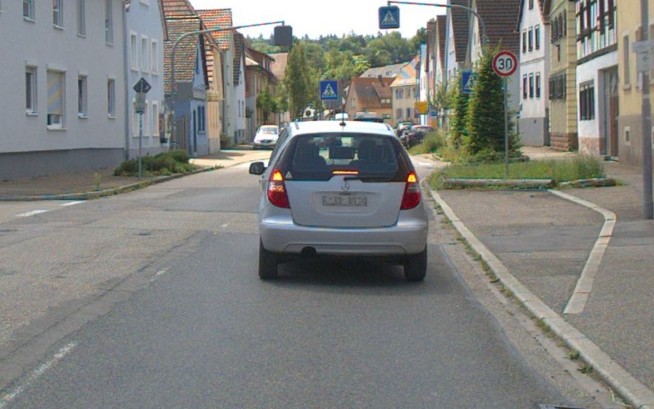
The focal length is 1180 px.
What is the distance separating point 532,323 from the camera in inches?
391

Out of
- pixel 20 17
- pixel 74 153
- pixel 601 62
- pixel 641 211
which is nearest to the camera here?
pixel 641 211

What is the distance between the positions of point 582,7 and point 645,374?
39.0m

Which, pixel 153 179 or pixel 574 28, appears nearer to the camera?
pixel 153 179

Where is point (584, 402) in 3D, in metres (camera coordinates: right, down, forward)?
(1.50, 1.09, 7.12)

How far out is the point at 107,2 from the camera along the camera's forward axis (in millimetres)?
41622

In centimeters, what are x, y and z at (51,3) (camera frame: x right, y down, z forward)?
(-833, -578, 3480)

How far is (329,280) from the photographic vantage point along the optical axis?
12269 mm

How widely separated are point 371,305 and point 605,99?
32876 millimetres

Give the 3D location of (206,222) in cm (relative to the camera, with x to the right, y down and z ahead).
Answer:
(-196, 29, 1910)

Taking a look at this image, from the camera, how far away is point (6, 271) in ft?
40.5

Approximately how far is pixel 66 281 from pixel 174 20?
50.2 m

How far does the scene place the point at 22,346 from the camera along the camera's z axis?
8274mm

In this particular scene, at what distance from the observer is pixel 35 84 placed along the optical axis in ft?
110

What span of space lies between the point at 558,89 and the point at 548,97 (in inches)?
318

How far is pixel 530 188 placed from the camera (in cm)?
2680

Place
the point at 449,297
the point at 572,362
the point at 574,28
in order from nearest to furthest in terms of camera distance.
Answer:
1. the point at 572,362
2. the point at 449,297
3. the point at 574,28

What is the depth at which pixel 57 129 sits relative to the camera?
3533 centimetres

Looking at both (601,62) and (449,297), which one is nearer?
(449,297)

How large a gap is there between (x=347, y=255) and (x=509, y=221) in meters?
7.49

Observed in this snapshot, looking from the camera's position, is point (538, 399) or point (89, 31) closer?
point (538, 399)

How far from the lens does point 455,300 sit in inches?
438

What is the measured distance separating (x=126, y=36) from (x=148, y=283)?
1296 inches
